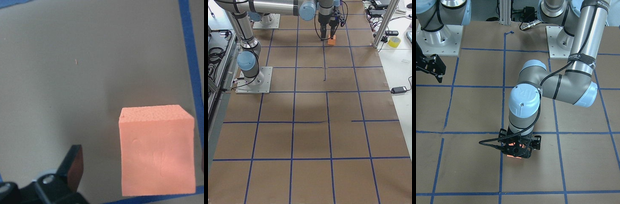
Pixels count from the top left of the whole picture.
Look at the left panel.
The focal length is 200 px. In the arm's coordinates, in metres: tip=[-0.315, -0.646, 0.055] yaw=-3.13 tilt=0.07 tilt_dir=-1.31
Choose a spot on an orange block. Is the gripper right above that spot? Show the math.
Orange block: pixel (157, 151)
Going straight down, the gripper lands at: (142, 149)
Offset right in the image ≈ 0.011 m
Offset up in the image ≈ 0.000 m
Image right, in the arm's axes = (cos(yaw), sin(yaw)) = (cos(-3.13), sin(-3.13)) = (-1.000, -0.012)
Image up, in the arm's axes = (-sin(yaw), cos(yaw)) = (0.012, -1.000)
Move = offset right × image right + offset up × image up = 0.011 × (-1.000, -0.012) + 0.000 × (0.012, -1.000) = (-0.011, 0.000) m
New position = tip + move = (-0.315, -0.646) + (-0.011, 0.000) = (-0.326, -0.646) m
Length of the move = √((-0.011)² + 0.000²) = 0.011 m
Lined up (within 0.02 m)? 0.011 < 0.02, so yes
